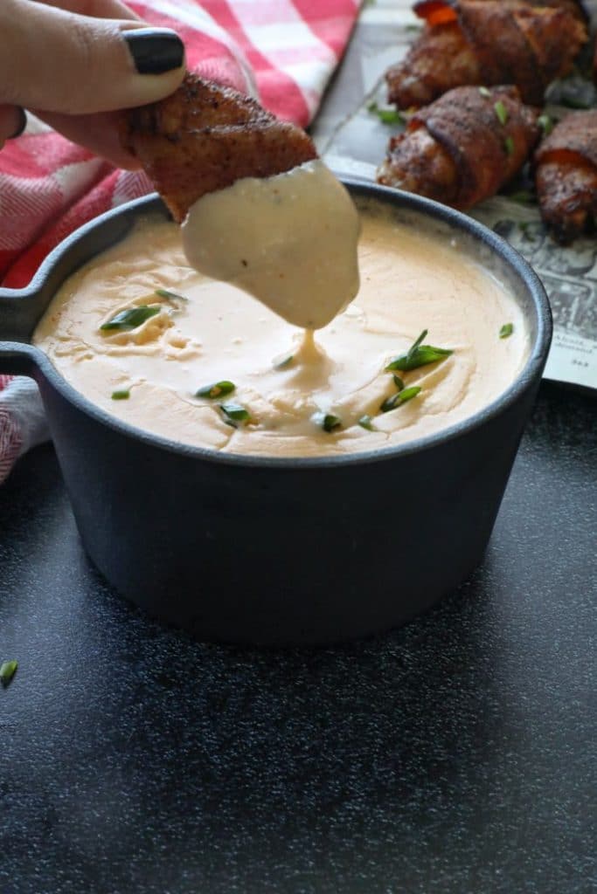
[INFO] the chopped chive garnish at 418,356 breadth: 0.5 centimetres
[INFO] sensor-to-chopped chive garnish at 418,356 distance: 36.7 centimetres
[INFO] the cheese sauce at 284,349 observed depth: 37.5 centimetres
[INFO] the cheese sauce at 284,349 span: 11.0 centimetres
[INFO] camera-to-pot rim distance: 32.0 centimetres
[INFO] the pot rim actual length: 11.0 centimetres
